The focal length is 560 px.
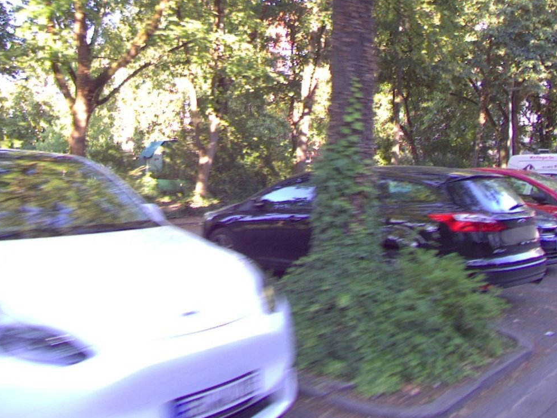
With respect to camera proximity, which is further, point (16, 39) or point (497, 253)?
point (16, 39)

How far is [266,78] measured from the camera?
15487 mm

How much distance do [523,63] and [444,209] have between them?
825 inches

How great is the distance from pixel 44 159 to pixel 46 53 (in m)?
9.52

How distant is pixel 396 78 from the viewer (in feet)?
81.5

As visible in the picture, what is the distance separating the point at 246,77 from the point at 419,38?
7142 mm

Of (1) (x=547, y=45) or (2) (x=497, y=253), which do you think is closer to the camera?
(2) (x=497, y=253)

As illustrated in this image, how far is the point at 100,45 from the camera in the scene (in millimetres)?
26560

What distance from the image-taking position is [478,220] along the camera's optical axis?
19.7 feet

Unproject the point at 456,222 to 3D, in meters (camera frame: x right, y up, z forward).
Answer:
(1.70, -0.11, 5.98)

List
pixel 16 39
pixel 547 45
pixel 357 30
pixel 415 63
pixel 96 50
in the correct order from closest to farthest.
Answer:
pixel 357 30 → pixel 16 39 → pixel 415 63 → pixel 547 45 → pixel 96 50

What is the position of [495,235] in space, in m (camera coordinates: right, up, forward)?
(2.00, -0.22, 5.83)

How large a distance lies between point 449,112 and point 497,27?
24257mm

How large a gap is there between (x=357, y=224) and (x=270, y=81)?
442 inches

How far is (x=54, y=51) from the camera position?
11.8m

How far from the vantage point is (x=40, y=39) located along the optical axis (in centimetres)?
1168

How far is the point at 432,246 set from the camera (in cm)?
609

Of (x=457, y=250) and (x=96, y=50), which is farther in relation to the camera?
(x=96, y=50)

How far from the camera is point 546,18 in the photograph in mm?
25406

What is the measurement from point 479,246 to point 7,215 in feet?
14.4

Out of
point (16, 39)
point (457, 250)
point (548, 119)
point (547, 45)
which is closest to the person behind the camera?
point (457, 250)

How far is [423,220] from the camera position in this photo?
6.03 metres

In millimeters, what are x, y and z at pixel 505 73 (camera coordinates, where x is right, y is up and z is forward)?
(10523, 6243, 28681)
